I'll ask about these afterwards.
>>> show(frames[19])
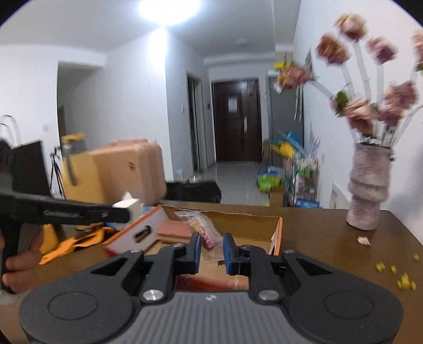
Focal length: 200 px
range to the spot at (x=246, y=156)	4.77 m.
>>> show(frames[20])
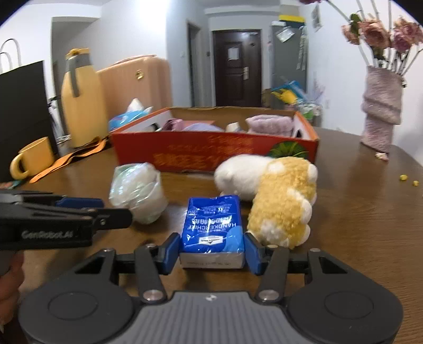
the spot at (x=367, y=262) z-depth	0.14 m.
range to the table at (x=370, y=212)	0.20 m.
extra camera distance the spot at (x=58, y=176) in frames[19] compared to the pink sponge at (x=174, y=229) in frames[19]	1.57 m.
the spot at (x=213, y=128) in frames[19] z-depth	4.72 m.
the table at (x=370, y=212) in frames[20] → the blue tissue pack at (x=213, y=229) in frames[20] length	0.22 m.
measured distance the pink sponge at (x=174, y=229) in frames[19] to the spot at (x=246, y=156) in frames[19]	4.50 m.
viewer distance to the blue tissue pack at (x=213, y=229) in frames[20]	0.15 m.
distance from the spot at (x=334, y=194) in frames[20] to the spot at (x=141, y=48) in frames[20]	3.15 m.
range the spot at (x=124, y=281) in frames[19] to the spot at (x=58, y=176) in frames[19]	2.86 m.
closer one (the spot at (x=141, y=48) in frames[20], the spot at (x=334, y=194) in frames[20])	The spot at (x=334, y=194) in frames[20].
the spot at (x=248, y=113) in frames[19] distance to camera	4.42 m.
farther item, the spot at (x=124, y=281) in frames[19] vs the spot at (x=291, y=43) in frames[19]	The spot at (x=291, y=43) in frames[19].
